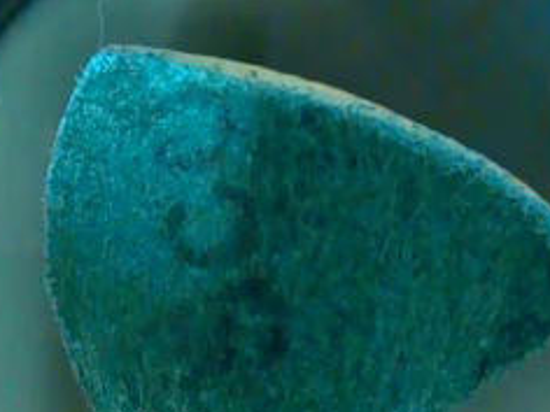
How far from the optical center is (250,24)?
104 millimetres

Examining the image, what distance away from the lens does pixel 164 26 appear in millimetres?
102

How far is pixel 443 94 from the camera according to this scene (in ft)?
0.360

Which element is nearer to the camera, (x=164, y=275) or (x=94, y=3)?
(x=164, y=275)

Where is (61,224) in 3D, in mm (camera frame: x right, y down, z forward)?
(-22, 2, 77)

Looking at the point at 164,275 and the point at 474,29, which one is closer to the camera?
the point at 164,275

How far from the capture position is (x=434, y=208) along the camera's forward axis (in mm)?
72

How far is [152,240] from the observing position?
72 mm

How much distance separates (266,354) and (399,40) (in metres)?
0.056

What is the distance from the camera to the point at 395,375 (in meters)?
0.070

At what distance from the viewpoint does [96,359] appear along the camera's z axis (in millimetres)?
74

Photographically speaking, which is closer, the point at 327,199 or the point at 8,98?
the point at 327,199

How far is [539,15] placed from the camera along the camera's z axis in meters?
0.110

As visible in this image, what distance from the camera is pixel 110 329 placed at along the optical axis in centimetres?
7.3

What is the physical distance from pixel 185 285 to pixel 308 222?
0.042 feet

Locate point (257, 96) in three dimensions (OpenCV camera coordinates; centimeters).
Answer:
(-0.2, -1.0, 7.2)

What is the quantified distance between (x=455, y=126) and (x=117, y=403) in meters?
0.064

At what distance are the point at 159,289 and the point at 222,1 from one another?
48mm

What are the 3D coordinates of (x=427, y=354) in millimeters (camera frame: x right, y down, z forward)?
(14, 14, 70)

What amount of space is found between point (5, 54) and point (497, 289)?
6.8 cm
